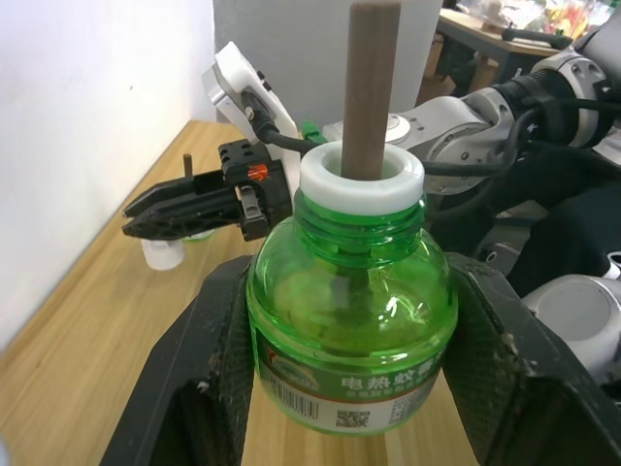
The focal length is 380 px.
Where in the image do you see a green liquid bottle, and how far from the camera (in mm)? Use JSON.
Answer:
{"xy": [350, 330], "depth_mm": 65}

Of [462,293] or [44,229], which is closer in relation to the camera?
[462,293]

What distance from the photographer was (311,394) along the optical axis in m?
0.07

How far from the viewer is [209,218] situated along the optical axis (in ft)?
0.78

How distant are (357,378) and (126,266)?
295mm

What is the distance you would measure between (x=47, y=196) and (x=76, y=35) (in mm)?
121

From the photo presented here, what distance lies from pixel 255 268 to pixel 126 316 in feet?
0.79

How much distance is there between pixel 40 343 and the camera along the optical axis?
0.25 m

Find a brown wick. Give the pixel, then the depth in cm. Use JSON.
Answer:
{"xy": [370, 86], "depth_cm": 5.9}

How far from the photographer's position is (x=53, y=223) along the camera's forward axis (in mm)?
274

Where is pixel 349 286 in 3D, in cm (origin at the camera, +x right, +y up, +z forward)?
(0.7, -0.9, 6.6)

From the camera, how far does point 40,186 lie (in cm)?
25.8

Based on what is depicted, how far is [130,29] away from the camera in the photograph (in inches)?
14.11

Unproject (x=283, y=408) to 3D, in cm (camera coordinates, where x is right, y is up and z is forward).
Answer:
(-0.5, -3.5, 7.8)

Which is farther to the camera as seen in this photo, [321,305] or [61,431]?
[61,431]

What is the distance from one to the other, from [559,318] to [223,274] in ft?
1.06

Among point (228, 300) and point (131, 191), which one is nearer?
point (228, 300)

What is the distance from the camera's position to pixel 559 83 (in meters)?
0.24

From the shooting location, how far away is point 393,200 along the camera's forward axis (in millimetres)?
61
